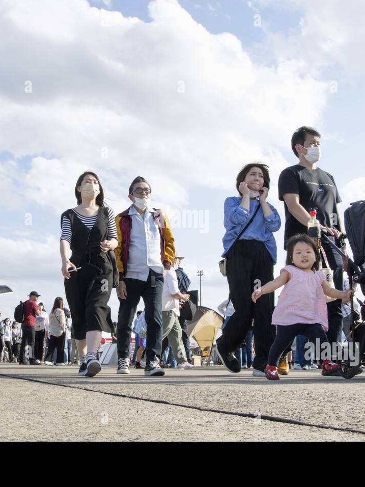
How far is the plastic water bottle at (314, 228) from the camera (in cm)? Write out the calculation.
Endpoints: (315, 210), (316, 245)
True size: about 35.2 cm
Size in the image = sqrt((316 - 315)^2 + (245 - 210)^2) = 35 px
Focal length: about 610 px
Distance = focal length * true size / size in the image = 610 * 35.2 / 35 = 613.5 cm
